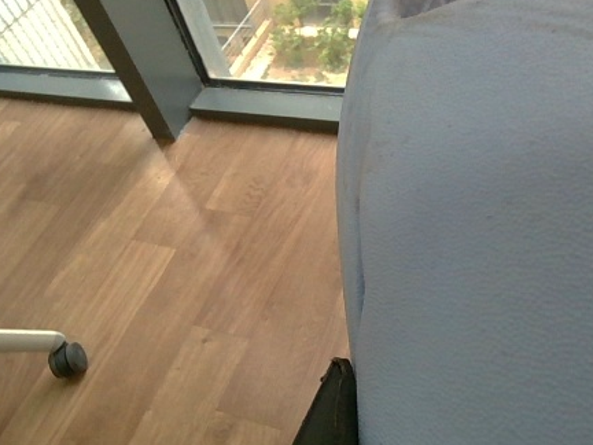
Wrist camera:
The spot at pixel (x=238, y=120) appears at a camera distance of 1196 millimetres.
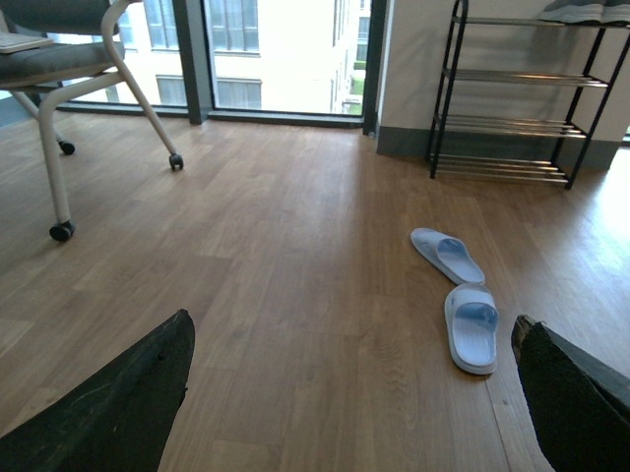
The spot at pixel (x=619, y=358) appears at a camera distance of 733 millimetres.
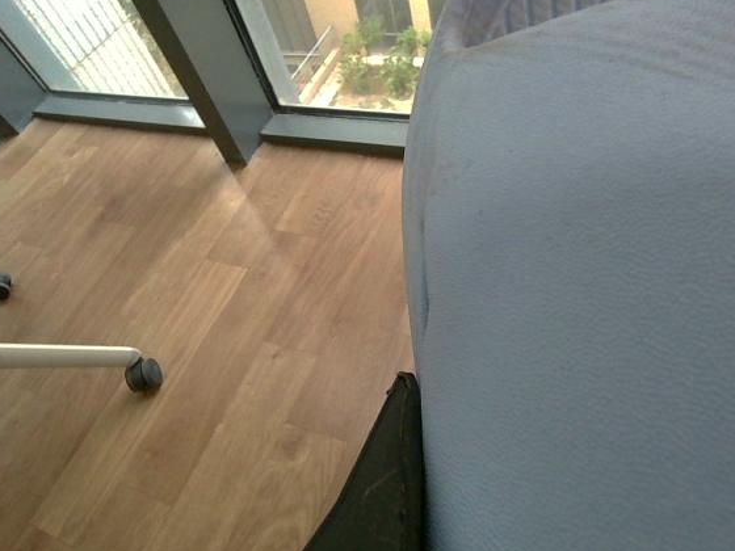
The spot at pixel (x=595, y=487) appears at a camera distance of 61 millimetres.
